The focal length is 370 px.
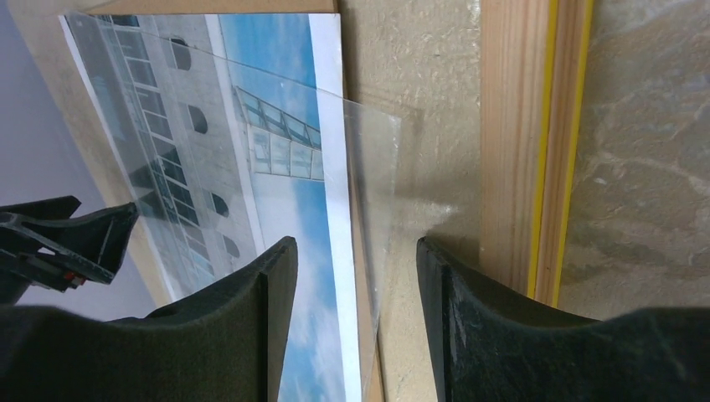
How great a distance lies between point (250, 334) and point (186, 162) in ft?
0.676

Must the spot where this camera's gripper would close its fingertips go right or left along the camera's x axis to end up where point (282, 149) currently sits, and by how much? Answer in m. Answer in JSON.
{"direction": "left", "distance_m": 0.037}

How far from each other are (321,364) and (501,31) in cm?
23.3

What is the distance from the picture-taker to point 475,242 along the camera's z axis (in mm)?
132

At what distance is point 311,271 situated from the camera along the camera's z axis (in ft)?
0.686

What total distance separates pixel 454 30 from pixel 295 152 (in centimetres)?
9.3

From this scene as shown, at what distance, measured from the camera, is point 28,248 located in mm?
293

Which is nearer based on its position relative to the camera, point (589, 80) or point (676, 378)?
point (676, 378)

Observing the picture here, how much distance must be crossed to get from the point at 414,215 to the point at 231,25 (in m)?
0.118

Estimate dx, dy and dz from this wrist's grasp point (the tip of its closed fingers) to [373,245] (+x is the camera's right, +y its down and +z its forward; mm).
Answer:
(7, 3, 19)

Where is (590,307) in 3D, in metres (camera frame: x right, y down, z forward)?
(0.074, 0.032, 0.116)

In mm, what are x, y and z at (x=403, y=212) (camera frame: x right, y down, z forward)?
(17, 2, 148)

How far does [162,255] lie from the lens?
40.1 cm

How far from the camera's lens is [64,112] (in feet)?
1.344

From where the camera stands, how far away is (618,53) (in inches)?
3.34

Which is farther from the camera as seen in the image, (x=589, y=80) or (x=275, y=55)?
(x=275, y=55)

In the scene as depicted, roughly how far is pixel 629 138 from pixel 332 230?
12.5 centimetres

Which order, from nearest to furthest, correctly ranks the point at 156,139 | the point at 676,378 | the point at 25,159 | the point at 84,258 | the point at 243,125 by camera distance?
the point at 676,378
the point at 243,125
the point at 156,139
the point at 84,258
the point at 25,159

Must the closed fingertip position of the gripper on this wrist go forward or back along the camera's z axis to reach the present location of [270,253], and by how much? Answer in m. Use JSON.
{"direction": "back", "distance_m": 0.029}

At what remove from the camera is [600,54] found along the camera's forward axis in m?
0.087

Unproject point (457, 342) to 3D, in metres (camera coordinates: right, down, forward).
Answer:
(0.024, 0.033, 0.089)

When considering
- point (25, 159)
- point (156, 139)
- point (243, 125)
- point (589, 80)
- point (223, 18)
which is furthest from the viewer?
point (25, 159)

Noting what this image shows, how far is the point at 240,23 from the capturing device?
15.8 centimetres

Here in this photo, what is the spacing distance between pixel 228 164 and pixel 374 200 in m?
0.109

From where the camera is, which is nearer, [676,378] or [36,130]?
[676,378]

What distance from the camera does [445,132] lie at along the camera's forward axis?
12.1 cm

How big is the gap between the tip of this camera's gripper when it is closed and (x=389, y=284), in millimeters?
35
